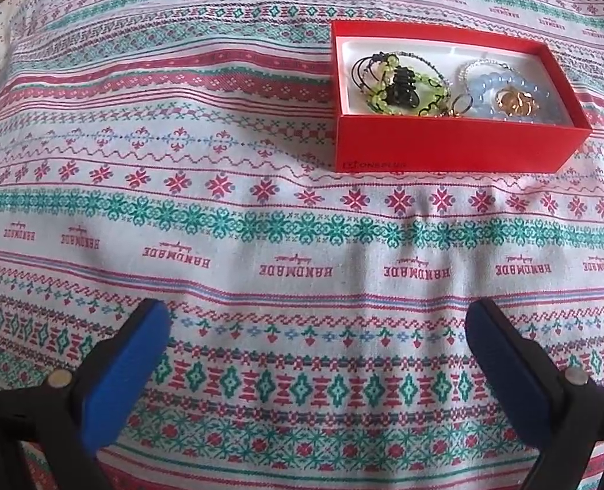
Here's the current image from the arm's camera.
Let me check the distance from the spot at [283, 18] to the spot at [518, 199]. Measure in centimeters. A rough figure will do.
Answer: about 26 centimeters
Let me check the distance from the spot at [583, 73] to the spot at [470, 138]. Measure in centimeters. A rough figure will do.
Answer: about 25 centimeters
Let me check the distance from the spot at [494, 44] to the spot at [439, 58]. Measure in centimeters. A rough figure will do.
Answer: about 5 centimeters
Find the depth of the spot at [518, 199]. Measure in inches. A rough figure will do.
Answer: about 8 inches
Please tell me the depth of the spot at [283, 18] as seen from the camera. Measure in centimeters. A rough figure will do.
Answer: about 28 centimeters
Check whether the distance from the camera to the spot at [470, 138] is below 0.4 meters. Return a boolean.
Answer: true
